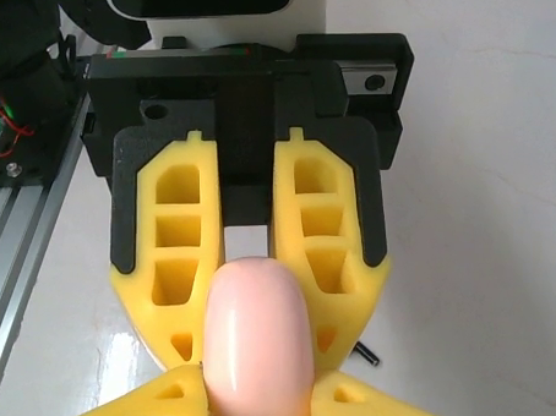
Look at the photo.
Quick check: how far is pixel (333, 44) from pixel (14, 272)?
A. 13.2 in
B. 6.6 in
A
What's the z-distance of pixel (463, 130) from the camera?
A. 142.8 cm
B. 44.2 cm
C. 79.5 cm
B
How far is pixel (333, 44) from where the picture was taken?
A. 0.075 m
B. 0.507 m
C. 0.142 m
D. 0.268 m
C
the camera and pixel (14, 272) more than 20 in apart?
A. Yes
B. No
B
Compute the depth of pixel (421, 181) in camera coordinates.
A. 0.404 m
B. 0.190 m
A
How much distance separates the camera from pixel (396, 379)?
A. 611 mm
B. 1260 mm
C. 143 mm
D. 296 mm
D
